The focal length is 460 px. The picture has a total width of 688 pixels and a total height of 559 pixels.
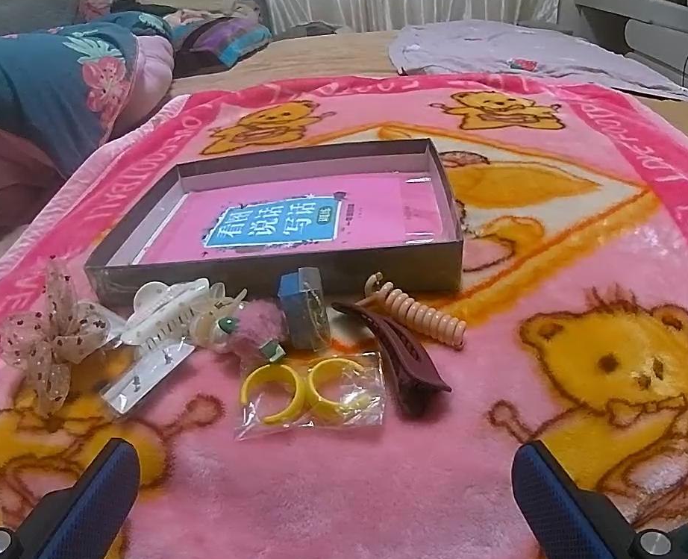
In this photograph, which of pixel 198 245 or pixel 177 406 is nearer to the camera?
pixel 177 406

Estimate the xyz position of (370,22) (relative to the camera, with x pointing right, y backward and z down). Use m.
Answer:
(0.178, -2.554, -1.624)

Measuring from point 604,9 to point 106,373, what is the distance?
3.008m

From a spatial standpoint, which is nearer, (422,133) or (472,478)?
(472,478)

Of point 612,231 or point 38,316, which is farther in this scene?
point 612,231

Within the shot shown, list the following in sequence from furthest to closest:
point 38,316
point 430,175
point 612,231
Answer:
point 430,175 > point 612,231 > point 38,316

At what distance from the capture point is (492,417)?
23.6 centimetres

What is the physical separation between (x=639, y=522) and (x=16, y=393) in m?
0.423

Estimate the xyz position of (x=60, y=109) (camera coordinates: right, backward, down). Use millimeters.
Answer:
(-440, -586, -279)

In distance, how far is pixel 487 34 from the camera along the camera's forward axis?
1407mm

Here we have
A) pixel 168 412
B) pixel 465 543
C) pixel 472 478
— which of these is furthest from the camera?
pixel 168 412

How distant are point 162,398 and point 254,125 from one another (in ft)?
1.872

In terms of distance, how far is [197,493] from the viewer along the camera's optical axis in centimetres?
22.3

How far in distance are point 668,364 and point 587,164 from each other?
0.320m

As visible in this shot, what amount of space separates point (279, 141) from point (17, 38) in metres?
0.503

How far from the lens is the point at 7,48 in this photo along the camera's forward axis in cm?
50.7

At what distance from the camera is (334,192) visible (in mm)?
479

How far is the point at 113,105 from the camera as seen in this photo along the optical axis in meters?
0.686

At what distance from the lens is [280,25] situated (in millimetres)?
2592

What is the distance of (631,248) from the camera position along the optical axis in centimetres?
35.3

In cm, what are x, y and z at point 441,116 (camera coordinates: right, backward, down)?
(14.9, -66.2, -25.1)

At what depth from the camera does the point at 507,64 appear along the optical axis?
0.910m

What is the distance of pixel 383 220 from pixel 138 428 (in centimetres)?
27.2
